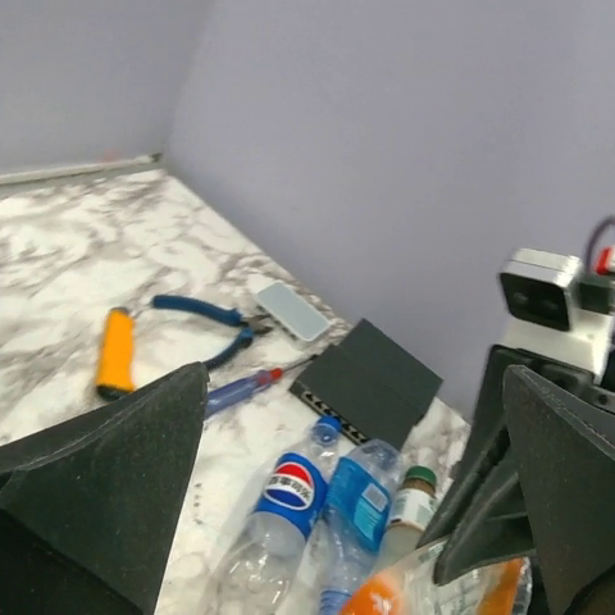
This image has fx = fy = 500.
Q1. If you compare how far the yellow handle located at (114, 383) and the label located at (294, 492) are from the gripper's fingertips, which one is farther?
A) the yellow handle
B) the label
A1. A)

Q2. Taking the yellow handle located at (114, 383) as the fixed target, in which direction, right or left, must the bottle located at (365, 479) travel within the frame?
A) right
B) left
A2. B)

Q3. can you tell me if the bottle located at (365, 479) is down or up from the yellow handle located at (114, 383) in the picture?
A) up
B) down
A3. B)

